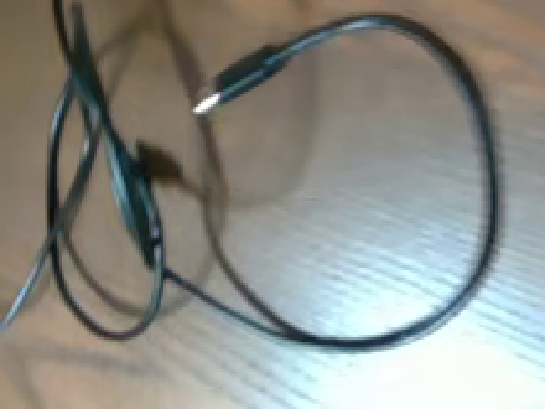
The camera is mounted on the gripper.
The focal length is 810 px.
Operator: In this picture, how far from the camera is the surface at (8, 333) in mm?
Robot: ~463 mm.
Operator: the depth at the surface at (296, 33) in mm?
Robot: ~347 mm.
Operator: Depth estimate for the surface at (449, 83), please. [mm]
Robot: ~315 mm.
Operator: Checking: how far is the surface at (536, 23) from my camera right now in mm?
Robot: ~294 mm.
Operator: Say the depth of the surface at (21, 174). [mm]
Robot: ~443 mm.
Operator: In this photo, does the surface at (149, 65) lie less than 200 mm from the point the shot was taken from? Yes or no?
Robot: No.
